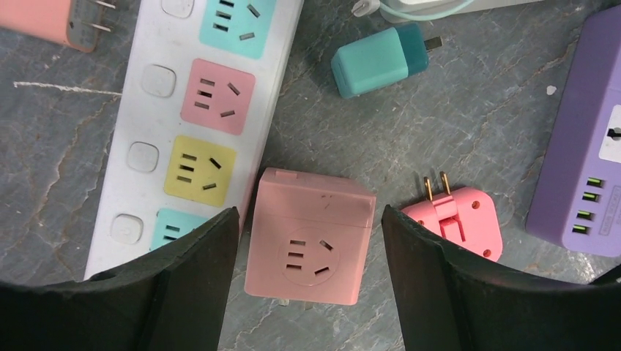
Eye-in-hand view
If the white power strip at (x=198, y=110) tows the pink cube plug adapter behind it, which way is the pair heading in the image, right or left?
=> left
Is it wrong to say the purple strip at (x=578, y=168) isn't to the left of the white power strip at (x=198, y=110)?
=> no
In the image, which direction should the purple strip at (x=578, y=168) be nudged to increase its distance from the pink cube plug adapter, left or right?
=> right
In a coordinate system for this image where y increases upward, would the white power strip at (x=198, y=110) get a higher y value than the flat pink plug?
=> yes
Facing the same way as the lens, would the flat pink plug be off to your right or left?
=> right
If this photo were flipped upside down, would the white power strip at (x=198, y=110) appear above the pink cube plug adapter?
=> no
